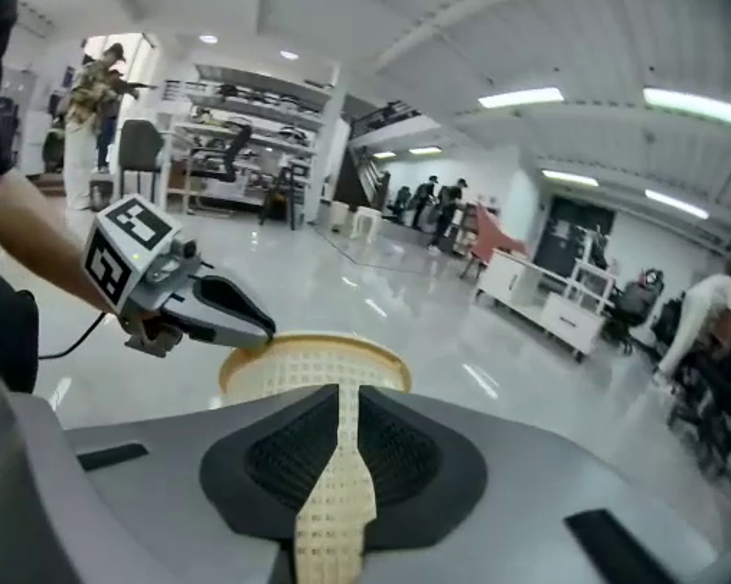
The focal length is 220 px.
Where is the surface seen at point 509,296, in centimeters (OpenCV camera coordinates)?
(112.7, 4.0, 155.9)

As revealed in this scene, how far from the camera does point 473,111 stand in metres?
3.182

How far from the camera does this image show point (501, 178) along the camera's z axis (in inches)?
158.94

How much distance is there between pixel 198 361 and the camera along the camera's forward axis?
421mm

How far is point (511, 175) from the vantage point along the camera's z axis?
12.629 feet

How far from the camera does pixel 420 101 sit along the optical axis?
326.2 cm

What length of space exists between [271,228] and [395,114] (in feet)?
20.069

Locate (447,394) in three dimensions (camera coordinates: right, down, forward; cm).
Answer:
(24.5, 30.2, 60.1)

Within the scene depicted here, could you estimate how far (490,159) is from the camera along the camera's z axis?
4.141 meters

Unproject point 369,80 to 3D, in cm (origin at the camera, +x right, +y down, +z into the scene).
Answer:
(14.4, -357.3, 279.0)

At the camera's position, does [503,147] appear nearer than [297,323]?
No

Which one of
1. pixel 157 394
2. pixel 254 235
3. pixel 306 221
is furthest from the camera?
pixel 306 221

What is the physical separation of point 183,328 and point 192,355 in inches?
14.57

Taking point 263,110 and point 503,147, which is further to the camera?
point 503,147

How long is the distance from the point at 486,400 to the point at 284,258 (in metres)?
1.242

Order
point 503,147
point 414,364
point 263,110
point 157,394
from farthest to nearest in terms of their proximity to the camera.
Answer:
1. point 503,147
2. point 263,110
3. point 414,364
4. point 157,394

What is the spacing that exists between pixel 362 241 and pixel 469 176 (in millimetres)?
3806

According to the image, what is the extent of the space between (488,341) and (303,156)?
10.783ft

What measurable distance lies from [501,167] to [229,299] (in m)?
5.607

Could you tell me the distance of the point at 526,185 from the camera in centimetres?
411.2

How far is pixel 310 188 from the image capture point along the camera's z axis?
300.9 cm

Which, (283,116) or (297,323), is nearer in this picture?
(297,323)

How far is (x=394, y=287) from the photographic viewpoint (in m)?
1.385
